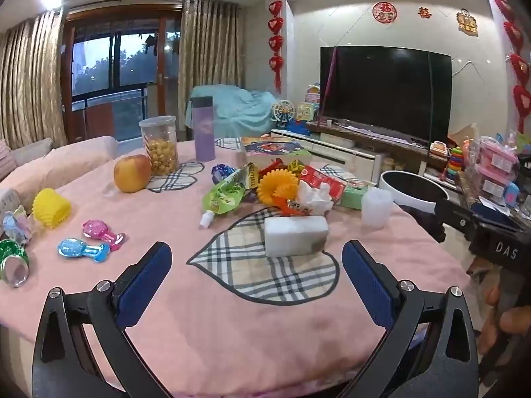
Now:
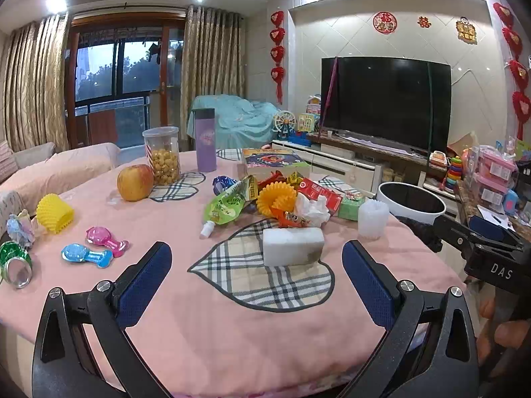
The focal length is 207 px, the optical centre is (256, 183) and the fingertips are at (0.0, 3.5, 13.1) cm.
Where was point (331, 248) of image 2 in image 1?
[334, 237]
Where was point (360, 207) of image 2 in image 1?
[364, 196]
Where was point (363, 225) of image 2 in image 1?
[367, 214]
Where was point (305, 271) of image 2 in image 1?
[308, 262]
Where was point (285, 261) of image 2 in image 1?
[288, 251]
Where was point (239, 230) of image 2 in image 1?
[240, 220]
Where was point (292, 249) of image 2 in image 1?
[295, 239]
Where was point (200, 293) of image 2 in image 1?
[200, 287]
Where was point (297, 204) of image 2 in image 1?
[299, 192]
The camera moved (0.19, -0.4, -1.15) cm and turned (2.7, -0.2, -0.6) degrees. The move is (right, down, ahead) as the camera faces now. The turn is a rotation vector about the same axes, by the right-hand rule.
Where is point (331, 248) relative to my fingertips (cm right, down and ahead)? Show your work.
In image 1: (334, 237)
Lens distortion: small
Corrected for the turn = (334, 237) rotated by (-2.7, 0.2, 0.6) degrees = (335, 248)
Parallax in x = 335 − 331 = 4 px, too small to triangulate
Depth by eye ≈ 29.3 cm
Right of the camera ≈ 11.6 cm
Down from the camera ≈ 10.0 cm
Offset = (right, down, depth) − fingertips = (11.6, 10.0, 29.3) − (0.0, 3.5, 13.1) = (11.6, 6.5, 16.2) cm
Between the fingers? no
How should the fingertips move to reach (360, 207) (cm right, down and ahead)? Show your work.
In image 1: (364, 196)
Lens distortion: too large to triangulate
Depth by eye ≈ 31.6 cm
Right of the camera ≈ 17.7 cm
Down from the camera ≈ 4.1 cm
Offset = (right, down, depth) − fingertips = (17.7, 4.1, 31.6) − (0.0, 3.5, 13.1) = (17.7, 0.6, 18.5) cm
Between the fingers? no
